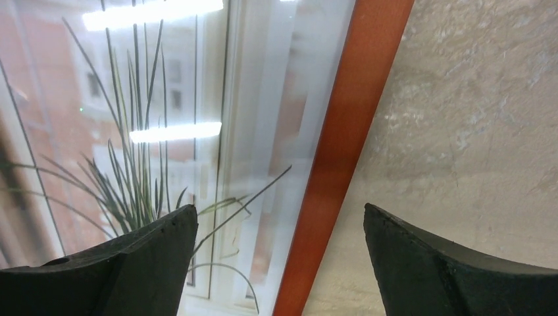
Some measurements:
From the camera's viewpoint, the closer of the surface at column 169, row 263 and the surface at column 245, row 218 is the surface at column 169, row 263.
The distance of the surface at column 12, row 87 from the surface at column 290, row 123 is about 14 centimetres.
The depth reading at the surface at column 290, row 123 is 14 centimetres.
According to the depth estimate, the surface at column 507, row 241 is 18 centimetres from the camera.
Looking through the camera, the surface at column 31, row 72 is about 14 centimetres away.
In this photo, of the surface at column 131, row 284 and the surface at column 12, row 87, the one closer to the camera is the surface at column 131, row 284.
